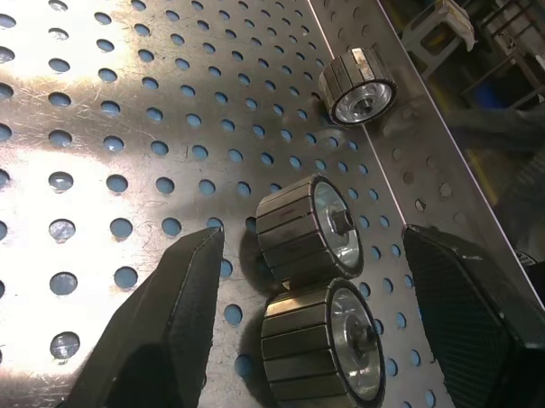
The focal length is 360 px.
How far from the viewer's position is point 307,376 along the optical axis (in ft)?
0.31

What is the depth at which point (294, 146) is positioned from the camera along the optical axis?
0.17m

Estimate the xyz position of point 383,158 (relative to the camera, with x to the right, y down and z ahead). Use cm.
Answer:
(6.2, -2.6, 19.8)

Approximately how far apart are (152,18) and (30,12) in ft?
0.15

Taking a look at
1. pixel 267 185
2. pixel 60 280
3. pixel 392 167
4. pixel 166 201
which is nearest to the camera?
pixel 60 280

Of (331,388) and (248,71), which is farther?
(248,71)

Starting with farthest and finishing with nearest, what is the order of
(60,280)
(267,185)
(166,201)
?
(267,185)
(166,201)
(60,280)

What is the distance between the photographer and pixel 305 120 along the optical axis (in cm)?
18.0

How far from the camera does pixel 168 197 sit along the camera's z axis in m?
0.12

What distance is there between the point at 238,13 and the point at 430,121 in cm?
11.6

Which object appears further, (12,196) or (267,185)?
(267,185)

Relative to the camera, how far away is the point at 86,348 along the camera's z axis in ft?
0.28

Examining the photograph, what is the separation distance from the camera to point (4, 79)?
4.29 inches

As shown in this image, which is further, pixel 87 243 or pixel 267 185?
pixel 267 185

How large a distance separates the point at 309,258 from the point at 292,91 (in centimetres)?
10.8

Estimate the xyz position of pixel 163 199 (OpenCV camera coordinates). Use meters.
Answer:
(-0.036, -0.001, 0.117)

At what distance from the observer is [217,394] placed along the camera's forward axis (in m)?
0.10

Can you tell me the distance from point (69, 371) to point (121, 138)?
0.07 metres

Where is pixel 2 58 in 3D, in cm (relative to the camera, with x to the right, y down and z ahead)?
(-8.5, -4.6, 11.2)

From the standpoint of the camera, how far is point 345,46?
0.22m

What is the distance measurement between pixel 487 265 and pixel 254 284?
72 mm

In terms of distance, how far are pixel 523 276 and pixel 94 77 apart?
184mm

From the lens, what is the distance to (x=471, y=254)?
7.8 centimetres
